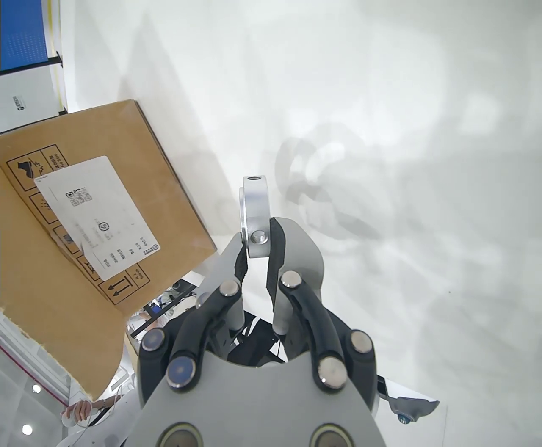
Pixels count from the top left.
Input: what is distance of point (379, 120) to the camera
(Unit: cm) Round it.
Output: 10
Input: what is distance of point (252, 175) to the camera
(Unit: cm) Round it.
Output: 19
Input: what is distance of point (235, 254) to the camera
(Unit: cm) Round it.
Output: 11
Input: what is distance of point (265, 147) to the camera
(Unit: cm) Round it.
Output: 16
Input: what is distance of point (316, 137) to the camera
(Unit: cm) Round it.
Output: 13
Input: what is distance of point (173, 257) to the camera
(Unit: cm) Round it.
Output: 28
